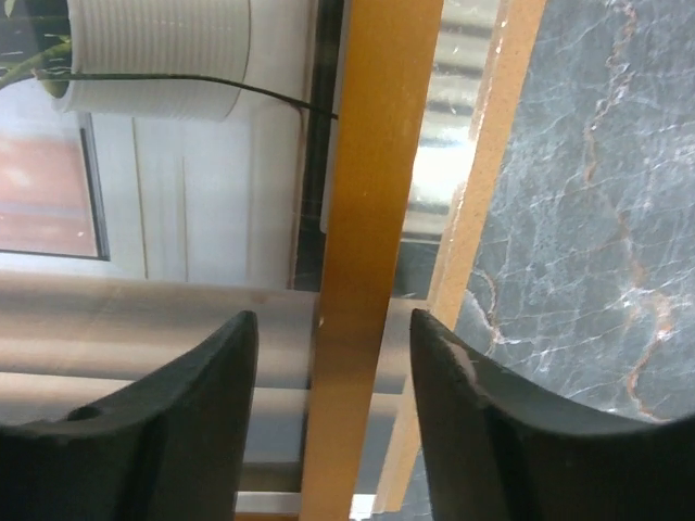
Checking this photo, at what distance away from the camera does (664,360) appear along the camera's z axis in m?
0.19

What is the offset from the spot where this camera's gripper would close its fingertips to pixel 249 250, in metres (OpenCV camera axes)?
(-0.027, -0.022, 0.001)

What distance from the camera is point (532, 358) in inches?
7.33

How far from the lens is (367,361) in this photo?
0.483 ft

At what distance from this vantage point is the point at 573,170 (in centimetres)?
14.9

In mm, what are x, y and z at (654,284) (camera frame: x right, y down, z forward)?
(112, 9, 172)

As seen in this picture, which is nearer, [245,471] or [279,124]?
[279,124]

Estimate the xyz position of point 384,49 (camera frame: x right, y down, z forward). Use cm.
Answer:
(0.8, -4.7, 10.4)

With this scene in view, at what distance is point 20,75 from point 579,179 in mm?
164

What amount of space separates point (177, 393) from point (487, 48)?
11.6 cm

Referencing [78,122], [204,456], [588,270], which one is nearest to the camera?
[204,456]

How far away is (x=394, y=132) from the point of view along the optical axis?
11.2 centimetres

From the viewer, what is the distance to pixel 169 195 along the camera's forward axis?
0.14 m

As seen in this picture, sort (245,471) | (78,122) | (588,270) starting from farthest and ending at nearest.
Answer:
(245,471)
(588,270)
(78,122)

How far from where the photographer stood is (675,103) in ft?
0.46

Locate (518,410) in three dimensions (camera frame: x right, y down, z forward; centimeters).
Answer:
(2.7, 2.4, 7.4)

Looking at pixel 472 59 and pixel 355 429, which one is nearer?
pixel 472 59

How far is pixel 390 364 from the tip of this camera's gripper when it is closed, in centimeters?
4.2

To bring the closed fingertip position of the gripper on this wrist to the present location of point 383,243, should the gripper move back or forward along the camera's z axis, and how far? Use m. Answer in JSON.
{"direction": "back", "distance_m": 0.023}

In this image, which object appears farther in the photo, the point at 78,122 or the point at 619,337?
the point at 619,337

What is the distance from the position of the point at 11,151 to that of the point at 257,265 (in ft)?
0.25

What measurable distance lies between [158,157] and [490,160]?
0.323 ft

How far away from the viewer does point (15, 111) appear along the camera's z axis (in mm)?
125

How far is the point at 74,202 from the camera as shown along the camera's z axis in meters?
0.14

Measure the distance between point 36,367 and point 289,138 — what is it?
12.6 centimetres

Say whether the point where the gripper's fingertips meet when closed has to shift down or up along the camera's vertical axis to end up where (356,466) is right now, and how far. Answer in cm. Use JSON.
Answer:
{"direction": "down", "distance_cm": 5.8}

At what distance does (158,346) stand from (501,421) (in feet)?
0.44
